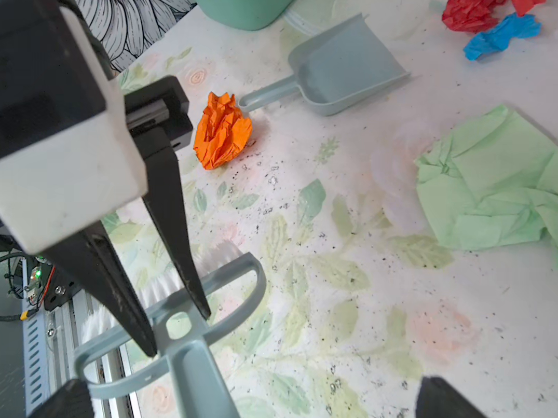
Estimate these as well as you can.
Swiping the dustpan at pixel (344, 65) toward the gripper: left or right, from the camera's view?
left
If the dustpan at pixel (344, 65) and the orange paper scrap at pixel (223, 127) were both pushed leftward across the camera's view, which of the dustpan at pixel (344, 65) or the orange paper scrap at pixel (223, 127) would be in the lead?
the orange paper scrap
